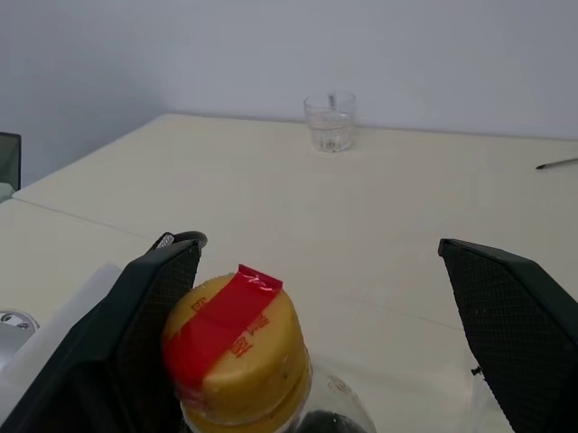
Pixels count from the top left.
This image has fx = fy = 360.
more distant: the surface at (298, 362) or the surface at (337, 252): the surface at (337, 252)
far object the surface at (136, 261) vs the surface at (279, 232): the surface at (279, 232)
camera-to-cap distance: 6.7 cm
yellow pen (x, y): not in the image
